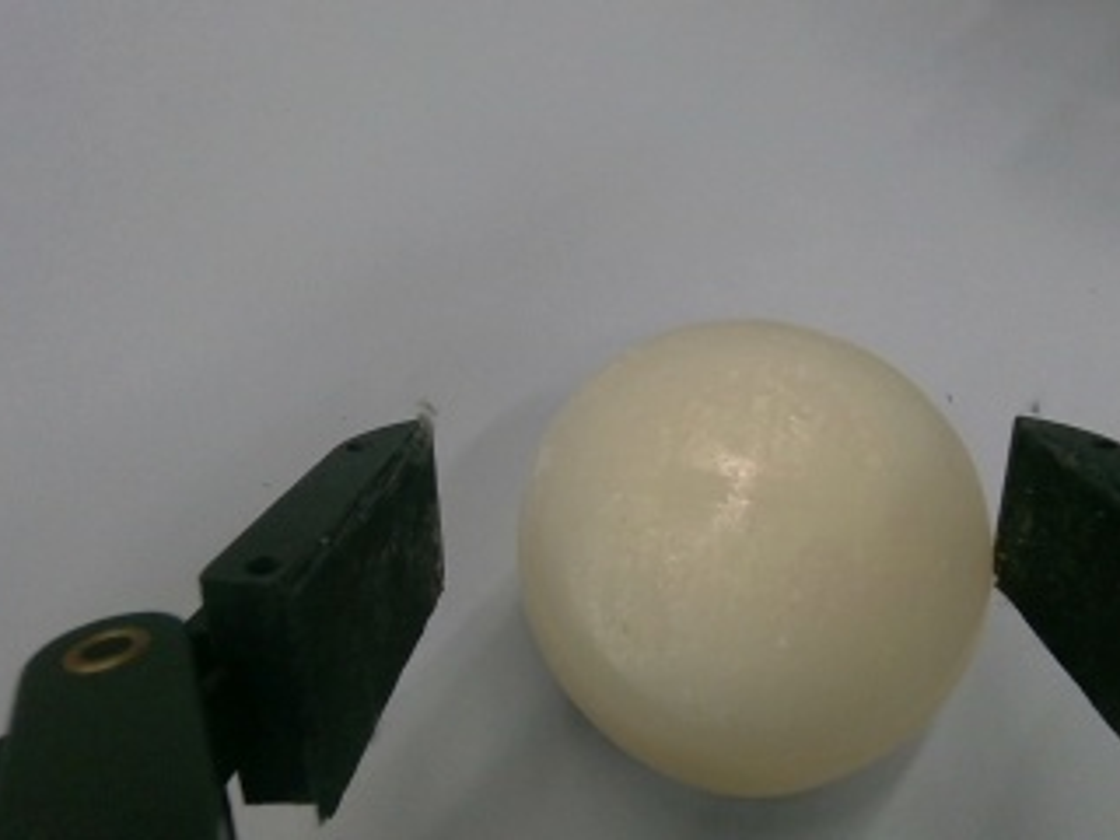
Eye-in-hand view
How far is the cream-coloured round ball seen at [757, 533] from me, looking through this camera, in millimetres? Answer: Its depth is about 99 millimetres.
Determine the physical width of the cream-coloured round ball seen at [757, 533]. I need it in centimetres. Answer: It measures about 6.3 centimetres.
